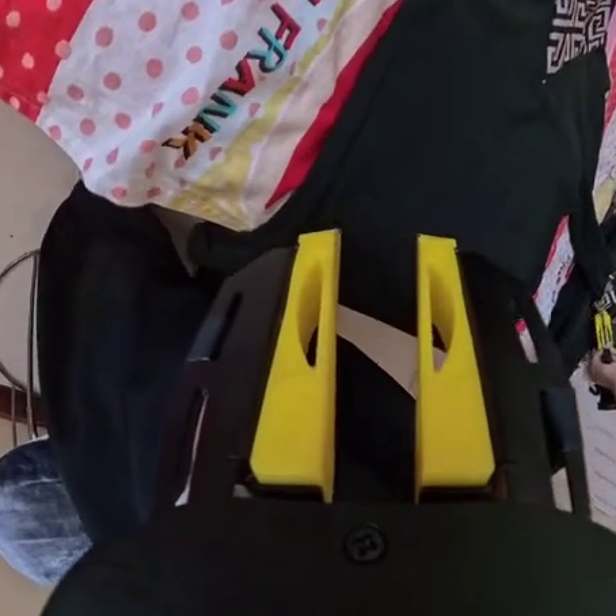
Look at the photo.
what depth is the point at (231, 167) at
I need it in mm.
201

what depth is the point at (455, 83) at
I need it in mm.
248

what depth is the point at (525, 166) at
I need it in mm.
353

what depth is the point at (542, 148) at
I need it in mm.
361

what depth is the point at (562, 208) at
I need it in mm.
456

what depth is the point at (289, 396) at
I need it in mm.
79

